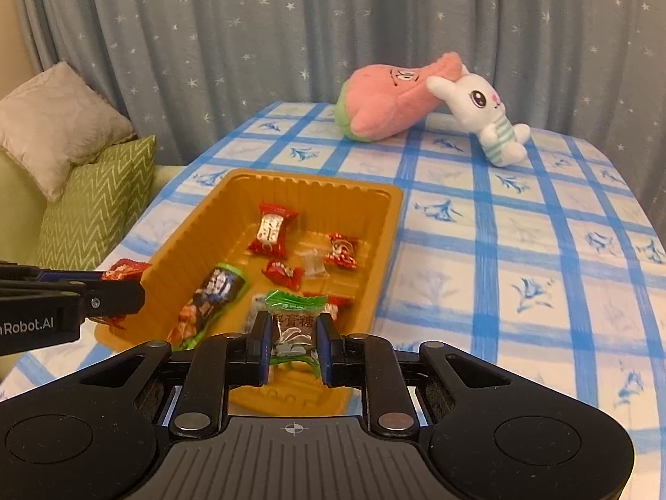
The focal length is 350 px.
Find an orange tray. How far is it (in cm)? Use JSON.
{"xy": [220, 227], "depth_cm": 40.3}
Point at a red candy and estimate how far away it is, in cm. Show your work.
Location: (270, 240)
Opposite edges: (266, 255), (280, 206)
Apparent size = √((280 − 266)² + (255 − 206)²) = 51 px
Real size ≈ 5.9 cm
Depth = focal length × real size / apparent size = 350 × 5.9 / 51 = 40.5 cm
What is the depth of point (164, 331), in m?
0.315
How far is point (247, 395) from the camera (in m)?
0.207
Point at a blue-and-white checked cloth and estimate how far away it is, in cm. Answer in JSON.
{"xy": [535, 267], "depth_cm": 33.2}
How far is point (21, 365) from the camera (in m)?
0.297
